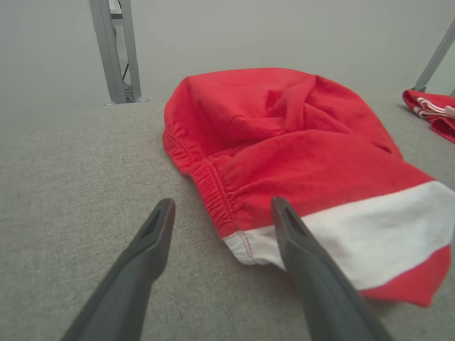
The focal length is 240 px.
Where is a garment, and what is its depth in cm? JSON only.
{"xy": [298, 136], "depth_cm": 11.5}
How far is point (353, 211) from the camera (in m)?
0.103
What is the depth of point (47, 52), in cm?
43.0
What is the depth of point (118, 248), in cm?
14.1
